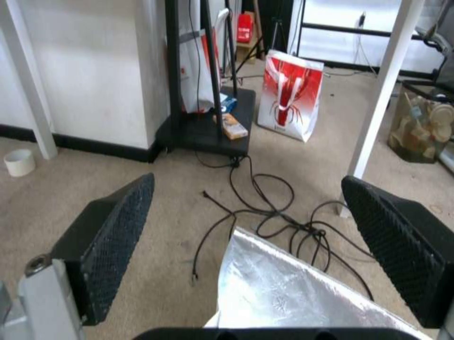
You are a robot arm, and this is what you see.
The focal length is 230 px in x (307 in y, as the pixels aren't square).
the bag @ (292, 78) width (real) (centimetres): 30
